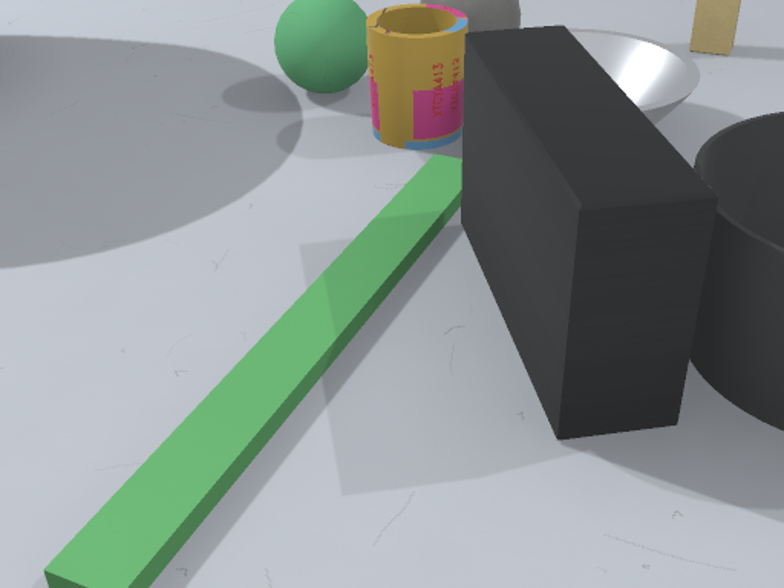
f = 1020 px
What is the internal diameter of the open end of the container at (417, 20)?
3 centimetres.
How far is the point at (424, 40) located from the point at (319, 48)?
6 centimetres.
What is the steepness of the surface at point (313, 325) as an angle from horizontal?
0°.
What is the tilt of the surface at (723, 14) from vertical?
0°.
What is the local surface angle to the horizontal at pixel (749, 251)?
89°.
